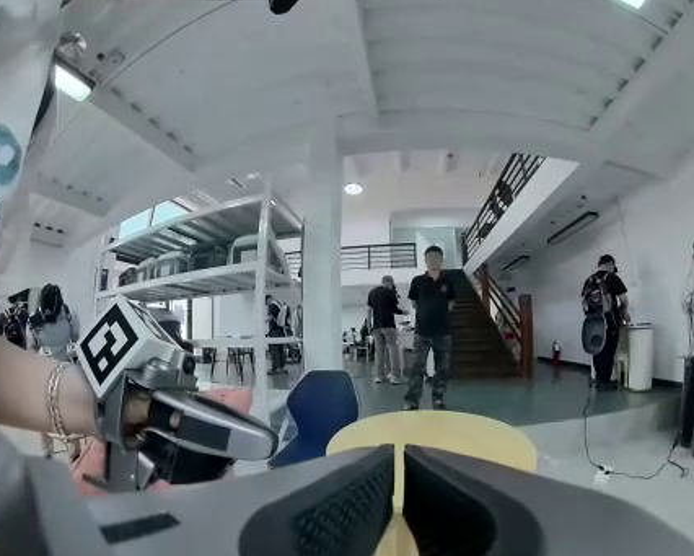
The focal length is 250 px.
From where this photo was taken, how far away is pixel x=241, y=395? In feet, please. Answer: Estimated at 2.5 ft.
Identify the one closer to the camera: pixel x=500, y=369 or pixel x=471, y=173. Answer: Going with pixel x=500, y=369.
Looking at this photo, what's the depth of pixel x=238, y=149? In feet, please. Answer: 7.9 ft or so.
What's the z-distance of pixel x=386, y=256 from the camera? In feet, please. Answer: Close to 26.0 ft.
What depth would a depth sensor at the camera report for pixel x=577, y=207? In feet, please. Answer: It's roughly 9.0 ft from the lens.
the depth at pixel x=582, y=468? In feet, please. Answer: Maybe 2.9 ft.
